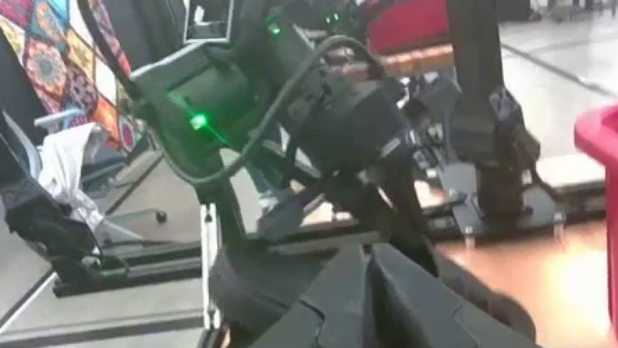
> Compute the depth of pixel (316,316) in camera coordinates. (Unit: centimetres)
about 6.8 centimetres
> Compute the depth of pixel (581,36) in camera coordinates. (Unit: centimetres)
about 444.1 centimetres
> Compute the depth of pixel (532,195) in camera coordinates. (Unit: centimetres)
about 58.7 centimetres
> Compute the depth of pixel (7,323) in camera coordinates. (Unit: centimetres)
about 218.0 centimetres
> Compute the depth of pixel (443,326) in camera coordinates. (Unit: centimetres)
about 6.5 centimetres
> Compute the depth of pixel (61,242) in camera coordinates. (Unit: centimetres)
about 61.9 centimetres
